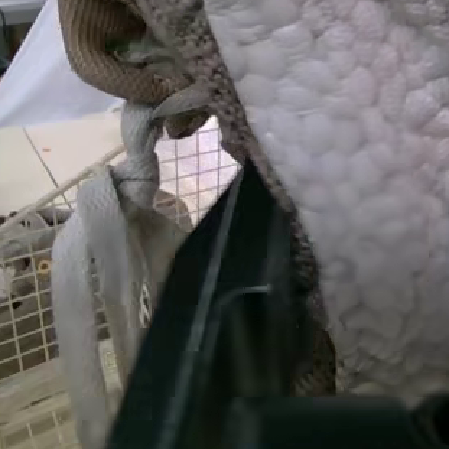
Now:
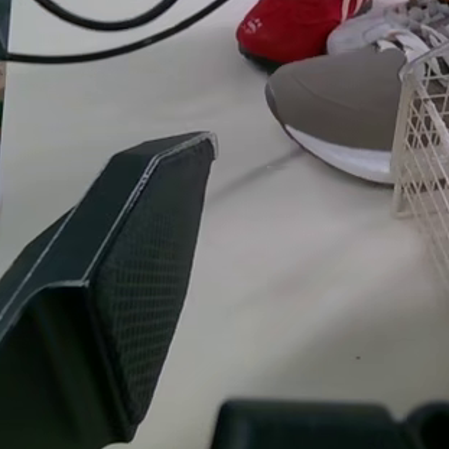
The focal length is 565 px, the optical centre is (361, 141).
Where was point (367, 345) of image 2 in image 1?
out of view
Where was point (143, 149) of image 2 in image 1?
on the gripper
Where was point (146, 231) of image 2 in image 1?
on the gripper
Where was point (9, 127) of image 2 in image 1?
out of view
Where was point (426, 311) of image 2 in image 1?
out of view
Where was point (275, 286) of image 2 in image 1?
out of view
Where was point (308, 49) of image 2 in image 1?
out of view
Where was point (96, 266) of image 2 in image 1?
on the gripper
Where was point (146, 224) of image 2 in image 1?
on the gripper
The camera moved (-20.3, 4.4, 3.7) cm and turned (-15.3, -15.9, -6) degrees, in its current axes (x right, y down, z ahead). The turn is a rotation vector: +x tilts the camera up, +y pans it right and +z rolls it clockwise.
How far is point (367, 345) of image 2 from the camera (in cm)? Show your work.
Match in image 1: out of view, so can't triangulate
Depth ≈ 26.0 cm
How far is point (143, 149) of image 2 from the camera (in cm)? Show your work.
Match in image 1: it moves with the camera, so can't triangulate
Depth ≈ 8.2 cm
